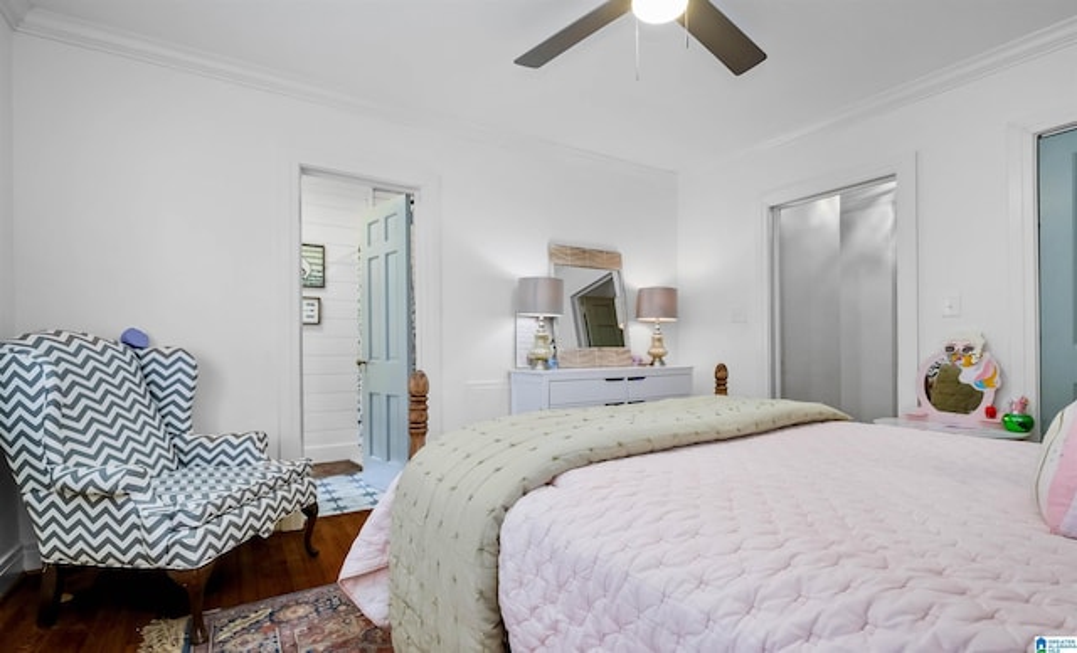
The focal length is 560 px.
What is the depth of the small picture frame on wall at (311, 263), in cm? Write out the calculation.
Edge pixels: (313, 243), (313, 288)
Physical size ≈ 37.8 cm
Size in the image = 288 − 243 = 45 px
Depth = focal length × physical size ÷ size in the image = 560 × 37.8 ÷ 45 = 470.4 cm
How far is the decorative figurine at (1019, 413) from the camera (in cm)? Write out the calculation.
Edge pixels: (1020, 396), (1020, 434)
Physical size ≈ 17.2 cm
Size in the image = 434 − 396 = 38 px
Depth = focal length × physical size ÷ size in the image = 560 × 17.2 ÷ 38 = 253.5 cm
